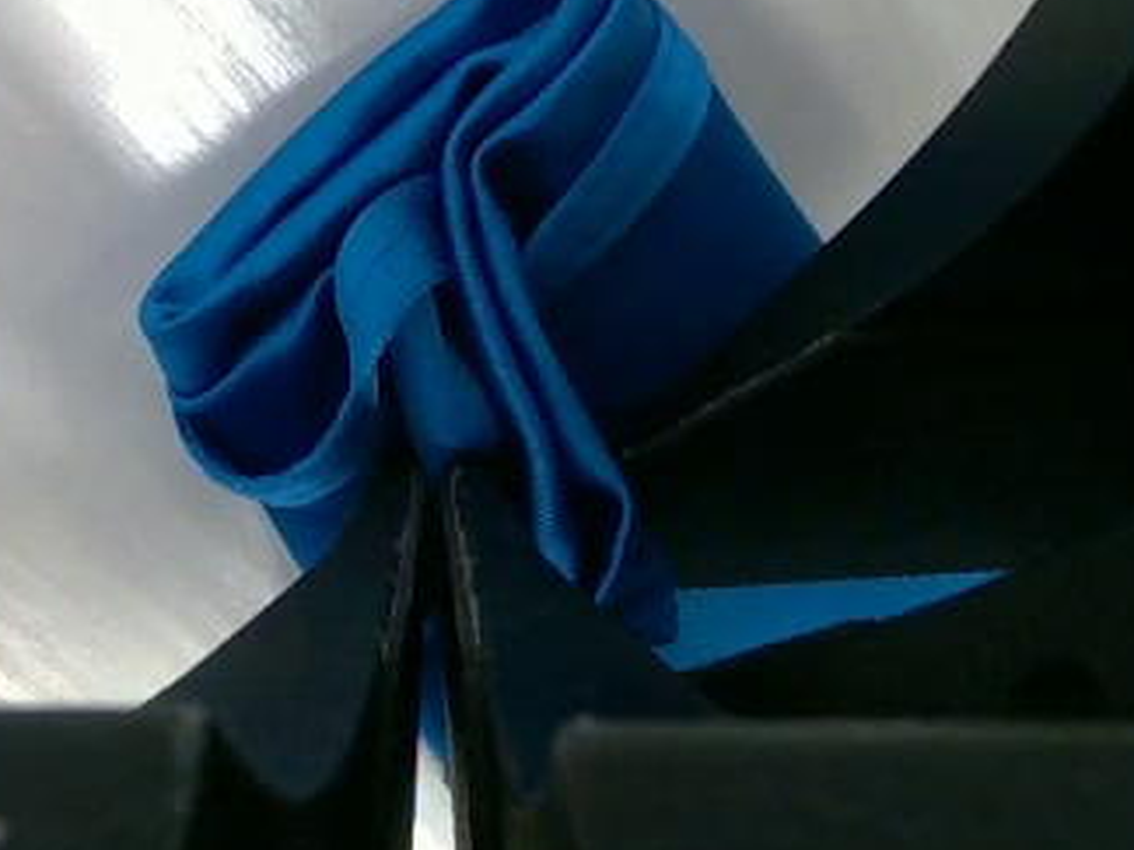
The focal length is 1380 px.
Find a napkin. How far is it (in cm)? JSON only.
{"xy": [526, 201], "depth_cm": 14.8}
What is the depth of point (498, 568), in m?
0.108
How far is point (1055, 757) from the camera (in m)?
0.034
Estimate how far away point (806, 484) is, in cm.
14.4
